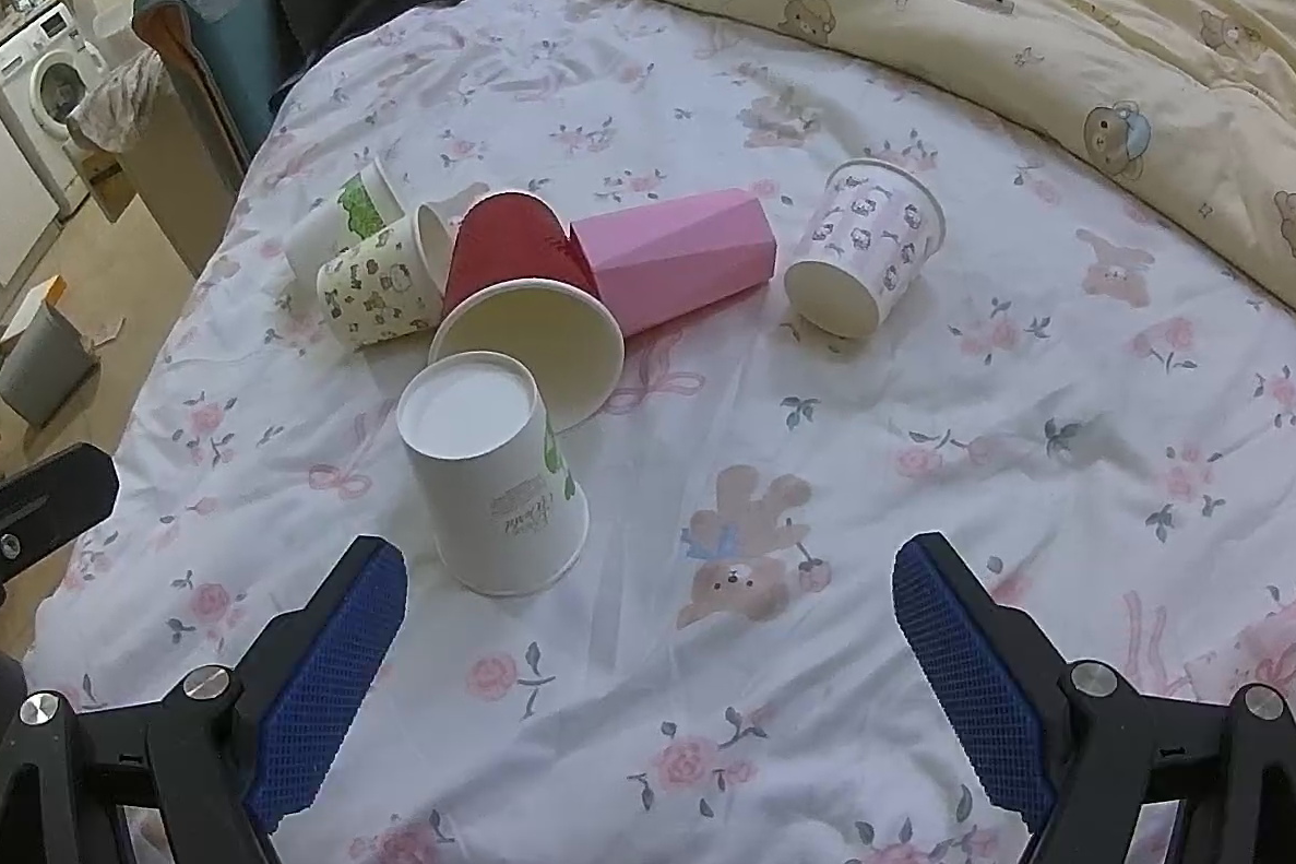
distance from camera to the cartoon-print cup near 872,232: 11.8 inches.
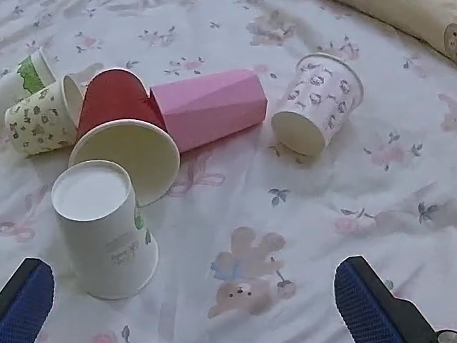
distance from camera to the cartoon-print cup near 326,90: 12.1 inches.
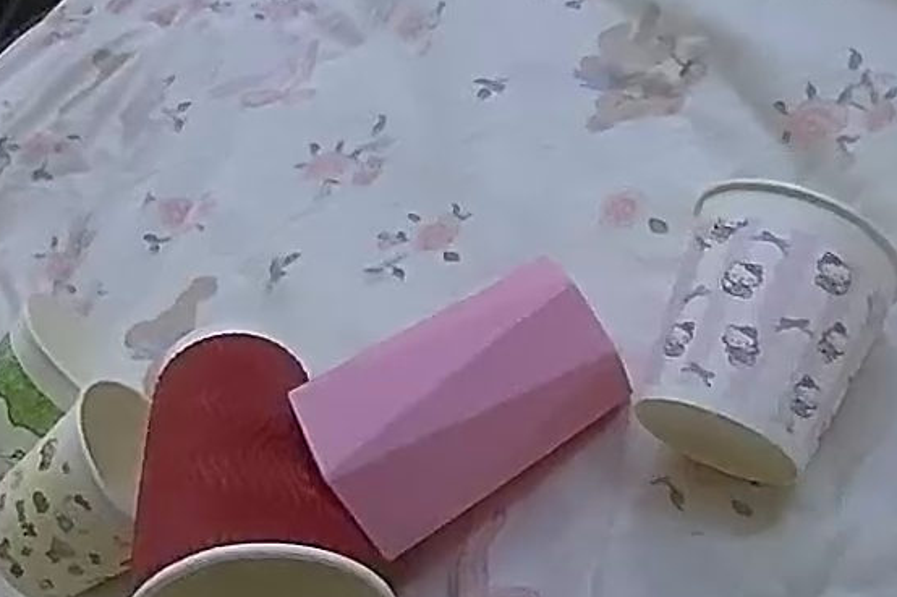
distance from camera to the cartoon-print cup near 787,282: 10.7 inches.
